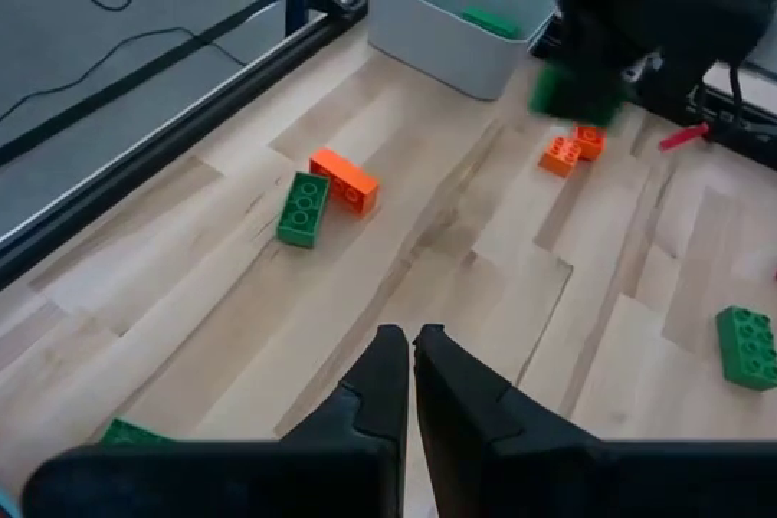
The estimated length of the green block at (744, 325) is 7 centimetres.
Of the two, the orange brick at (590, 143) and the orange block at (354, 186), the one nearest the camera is the orange block.
